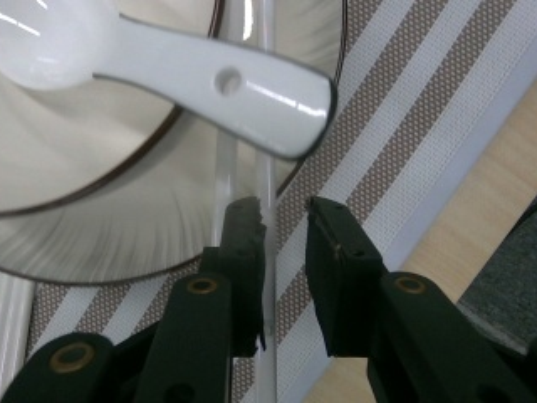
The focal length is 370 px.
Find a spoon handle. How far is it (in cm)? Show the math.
Location: (259, 94)
Opposite edges: (204, 116), (235, 45)
Span in pixels = sqrt((235 - 204)^2 + (116 - 45)^2) = 77 px
Physical span: about 1.5 cm
Depth = focal length * physical span / span in pixels = 370 * 1.5 / 77 = 7.2 cm
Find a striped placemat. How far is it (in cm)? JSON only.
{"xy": [447, 59], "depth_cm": 15.1}
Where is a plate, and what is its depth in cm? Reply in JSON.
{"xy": [133, 230], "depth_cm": 14.4}
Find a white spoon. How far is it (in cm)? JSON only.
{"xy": [61, 42], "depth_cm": 11.9}
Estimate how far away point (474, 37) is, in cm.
15.0
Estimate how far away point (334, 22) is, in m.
0.12
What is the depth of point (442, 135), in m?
0.15
